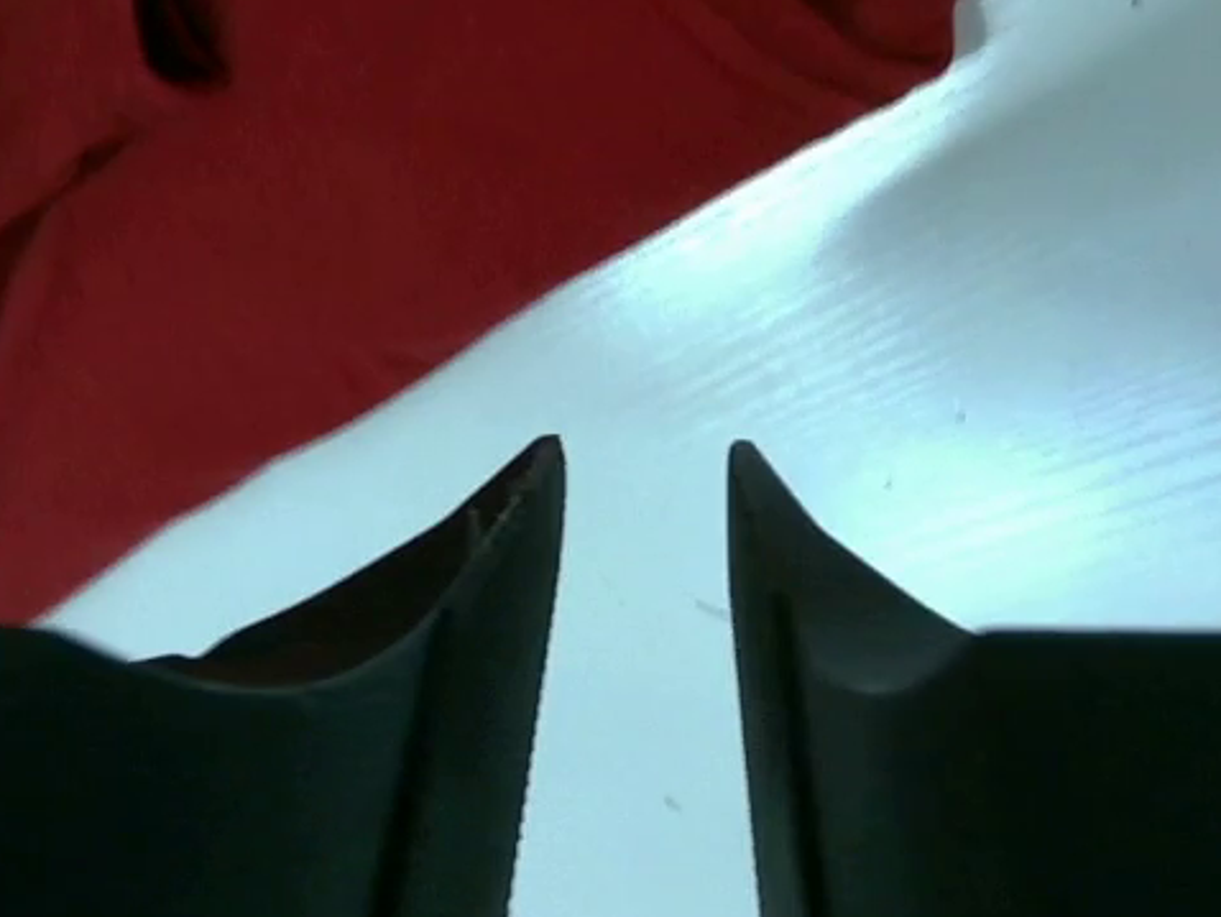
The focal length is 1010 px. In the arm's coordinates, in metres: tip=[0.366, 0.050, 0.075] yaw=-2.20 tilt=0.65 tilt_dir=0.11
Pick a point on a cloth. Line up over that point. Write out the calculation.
Cloth: at (269, 49)
Where the gripper would land: (794, 323)
Gap right in the picture ~ -0.122 m
Gap up in the picture ~ 0.047 m
Picture right, in the arm's axes = (cos(yaw), sin(yaw)) = (cos(-2.20), sin(-2.20)) = (-0.589, -0.808)
Picture up, in the arm's axes = (-sin(yaw), cos(yaw)) = (0.808, -0.589)
Move = gap right * picture right + gap up * picture up = -0.122 * (-0.589, -0.808) + 0.047 * (0.808, -0.589) = (0.110, 0.071) m
Target = tip + move = (0.366, 0.050) + (0.110, 0.071) = (0.476, 0.121) m
Length of the move = sqrt(0.110**2 + 0.071**2) = 0.131 m
Lined up already (within 0.02 m)? 0.131 >= 0.02, so no
